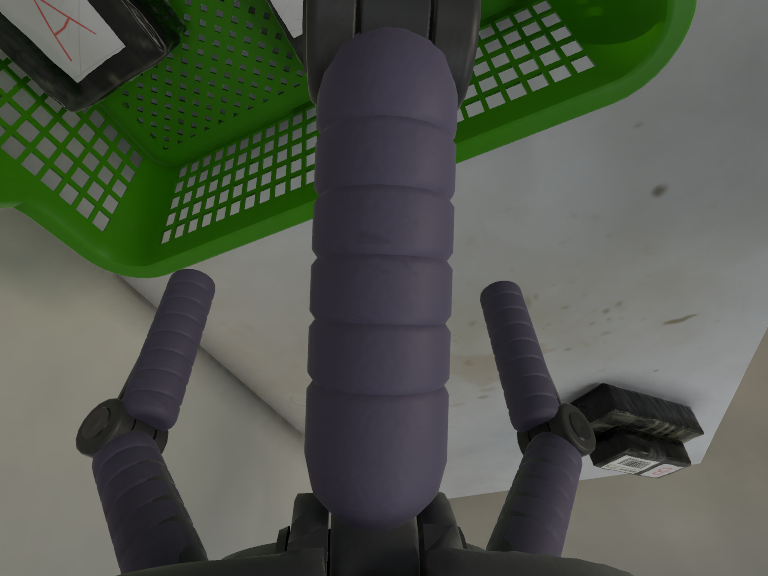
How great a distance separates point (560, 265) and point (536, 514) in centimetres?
36.1

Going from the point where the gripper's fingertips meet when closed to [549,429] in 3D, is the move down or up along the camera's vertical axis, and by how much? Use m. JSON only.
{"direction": "down", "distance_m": 0.058}

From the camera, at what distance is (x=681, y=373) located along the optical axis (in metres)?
0.581

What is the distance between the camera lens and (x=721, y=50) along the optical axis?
28.4cm

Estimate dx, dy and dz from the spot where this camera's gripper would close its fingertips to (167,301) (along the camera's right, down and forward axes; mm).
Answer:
(-54, 24, 2)

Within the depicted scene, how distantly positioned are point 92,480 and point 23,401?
0.265 feet

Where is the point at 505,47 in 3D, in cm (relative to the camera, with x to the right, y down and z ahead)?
(6.5, -12.9, 24.5)

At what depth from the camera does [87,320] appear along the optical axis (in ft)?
1.237

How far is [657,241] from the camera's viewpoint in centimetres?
40.5

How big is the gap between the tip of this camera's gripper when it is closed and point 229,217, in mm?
167

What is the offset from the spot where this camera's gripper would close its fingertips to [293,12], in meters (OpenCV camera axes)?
(-0.035, -0.110, 0.087)

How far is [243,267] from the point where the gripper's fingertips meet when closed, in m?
0.307

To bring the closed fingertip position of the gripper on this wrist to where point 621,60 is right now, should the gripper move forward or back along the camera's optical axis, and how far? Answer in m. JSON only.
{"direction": "forward", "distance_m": 0.078}

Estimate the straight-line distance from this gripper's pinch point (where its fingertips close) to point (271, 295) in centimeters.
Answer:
33.0

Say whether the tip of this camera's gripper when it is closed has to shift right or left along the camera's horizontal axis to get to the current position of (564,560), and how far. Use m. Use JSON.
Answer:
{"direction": "right", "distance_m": 0.025}

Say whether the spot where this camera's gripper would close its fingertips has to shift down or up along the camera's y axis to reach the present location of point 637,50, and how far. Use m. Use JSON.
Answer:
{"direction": "up", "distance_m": 0.085}

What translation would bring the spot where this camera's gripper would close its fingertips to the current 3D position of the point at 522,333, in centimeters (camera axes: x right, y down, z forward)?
(4.9, 3.4, 0.6)

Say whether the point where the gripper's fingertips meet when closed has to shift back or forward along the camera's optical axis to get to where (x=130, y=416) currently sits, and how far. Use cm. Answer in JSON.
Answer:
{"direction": "back", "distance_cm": 1.9}

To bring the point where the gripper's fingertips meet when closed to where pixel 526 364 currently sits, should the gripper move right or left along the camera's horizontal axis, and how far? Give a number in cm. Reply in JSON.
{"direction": "right", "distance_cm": 4.8}

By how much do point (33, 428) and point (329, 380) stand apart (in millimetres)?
374
